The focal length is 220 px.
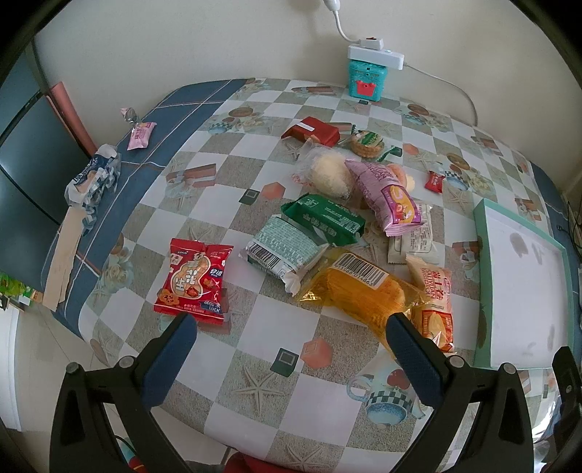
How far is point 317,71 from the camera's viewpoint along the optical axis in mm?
412

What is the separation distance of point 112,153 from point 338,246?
18.86 inches

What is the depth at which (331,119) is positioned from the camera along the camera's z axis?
34.9cm

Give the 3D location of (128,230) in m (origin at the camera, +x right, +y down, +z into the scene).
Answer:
(-0.245, -0.029, 0.274)

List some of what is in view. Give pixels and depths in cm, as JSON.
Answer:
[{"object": "red peanut packet", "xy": [194, 278], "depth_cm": 19.3}, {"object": "yellow bag", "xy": [358, 289], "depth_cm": 16.9}, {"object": "green packet", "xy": [325, 218], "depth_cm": 21.3}, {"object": "orange-and-white packet", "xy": [434, 305], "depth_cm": 16.9}, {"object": "teal tin", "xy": [367, 78], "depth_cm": 33.3}, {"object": "pink packet", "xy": [389, 197], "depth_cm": 19.7}]

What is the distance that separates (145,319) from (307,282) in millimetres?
194

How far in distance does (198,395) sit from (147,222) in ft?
0.792

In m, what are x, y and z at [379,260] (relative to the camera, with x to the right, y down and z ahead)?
(0.098, 0.012, 0.231)

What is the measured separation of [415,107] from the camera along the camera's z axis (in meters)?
0.373

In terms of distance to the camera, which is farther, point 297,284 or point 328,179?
point 328,179

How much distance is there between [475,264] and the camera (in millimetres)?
215

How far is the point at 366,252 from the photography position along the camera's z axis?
23.6 centimetres

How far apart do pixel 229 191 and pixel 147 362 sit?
25.7 centimetres

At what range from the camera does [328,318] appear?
8.20 inches

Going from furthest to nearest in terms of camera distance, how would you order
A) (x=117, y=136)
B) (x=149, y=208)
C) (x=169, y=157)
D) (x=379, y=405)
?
(x=117, y=136) → (x=169, y=157) → (x=149, y=208) → (x=379, y=405)

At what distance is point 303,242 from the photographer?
0.217 m

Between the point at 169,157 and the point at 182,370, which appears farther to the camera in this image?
the point at 169,157

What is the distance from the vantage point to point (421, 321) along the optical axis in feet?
0.550
